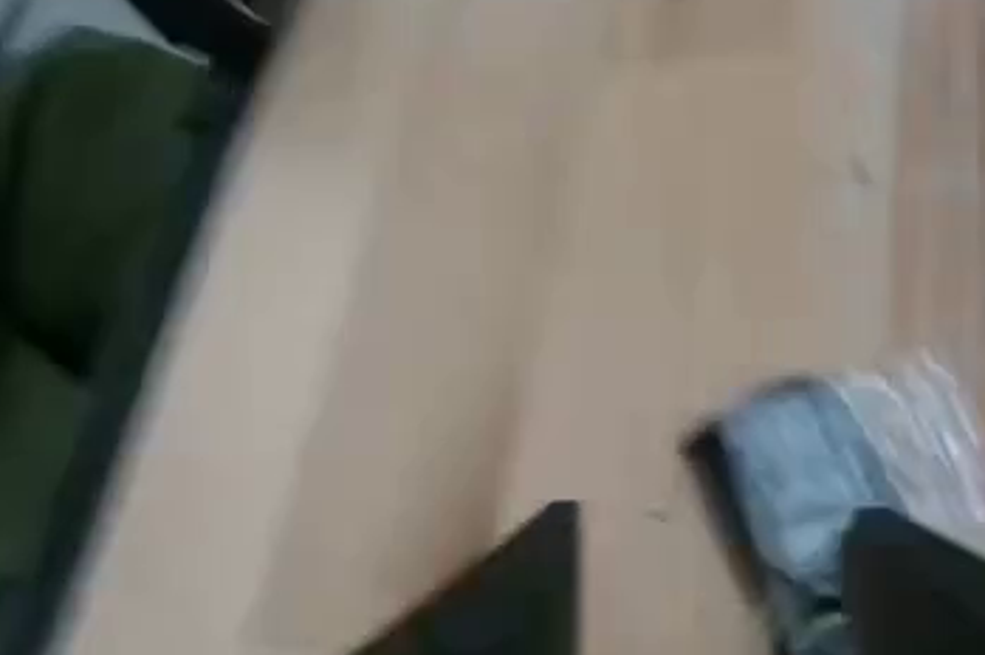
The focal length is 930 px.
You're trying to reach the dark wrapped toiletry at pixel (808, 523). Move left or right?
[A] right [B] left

A

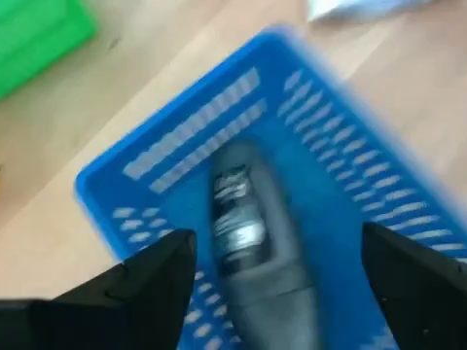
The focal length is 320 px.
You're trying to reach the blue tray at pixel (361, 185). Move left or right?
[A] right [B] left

A

